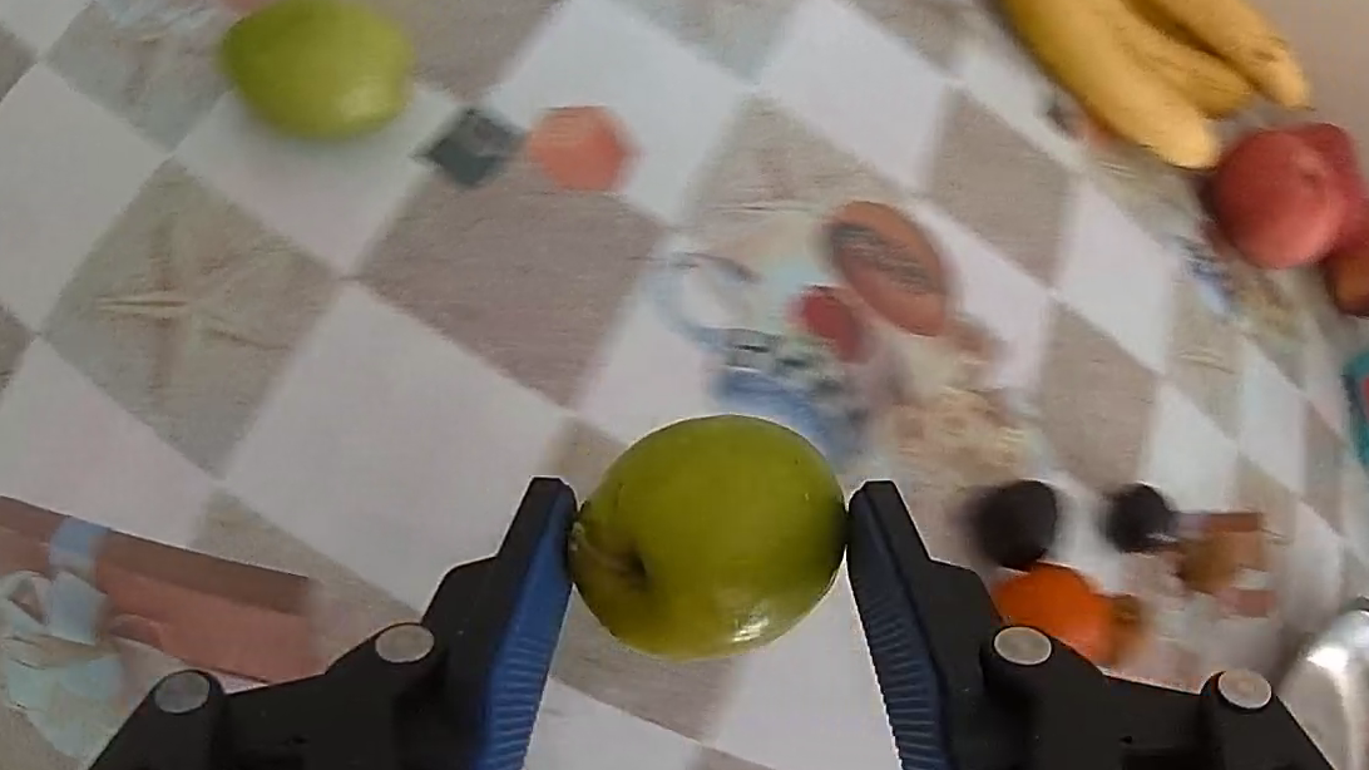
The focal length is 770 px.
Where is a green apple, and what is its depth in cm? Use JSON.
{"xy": [706, 541], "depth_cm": 10.0}
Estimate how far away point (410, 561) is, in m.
0.163
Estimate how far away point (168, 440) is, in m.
0.149
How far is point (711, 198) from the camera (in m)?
0.227
